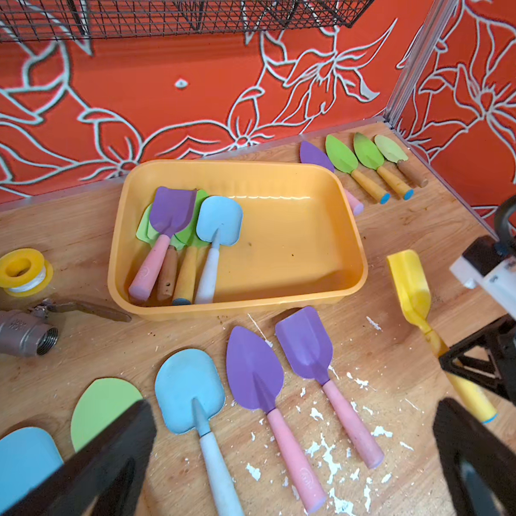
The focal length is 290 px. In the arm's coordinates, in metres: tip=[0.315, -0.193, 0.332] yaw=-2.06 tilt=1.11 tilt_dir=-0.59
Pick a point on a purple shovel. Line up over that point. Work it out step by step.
Purple shovel: at (172, 212)
Going straight down, the gripper lands at: (243, 457)
Error right in the image ≈ -0.146 m
Error up in the image ≈ 0.308 m
Image right, in the arm's axes = (cos(yaw), sin(yaw)) = (cos(-2.06), sin(-2.06)) = (-0.470, -0.883)
Image up, in the arm's axes = (-sin(yaw), cos(yaw)) = (0.883, -0.470)
Move = error right · image right + error up · image up = -0.146 · (-0.470, -0.883) + 0.308 · (0.883, -0.470) = (0.341, -0.016) m
Target = tip + move = (0.315, -0.193) + (0.341, -0.016) = (0.656, -0.209) m
Length of the move = √(0.341² + (-0.016)²) = 0.341 m
Lined up to begin with (within 0.02 m)? 0.341 ≥ 0.02, so no
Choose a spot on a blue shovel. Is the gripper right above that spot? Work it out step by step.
Blue shovel: at (218, 218)
Going straight down, the gripper lands at: (243, 457)
Error right in the image ≈ -0.075 m
Error up in the image ≈ 0.317 m
Image right, in the arm's axes = (cos(yaw), sin(yaw)) = (cos(-2.06), sin(-2.06)) = (-0.470, -0.883)
Image up, in the arm's axes = (-sin(yaw), cos(yaw)) = (0.883, -0.470)
Move = error right · image right + error up · image up = -0.075 · (-0.470, -0.883) + 0.317 · (0.883, -0.470) = (0.315, -0.083) m
Target = tip + move = (0.315, -0.193) + (0.315, -0.083) = (0.630, -0.276) m
Length of the move = √(0.315² + (-0.083)²) = 0.326 m
Lined up (within 0.02 m)? 0.326 ≥ 0.02, so no
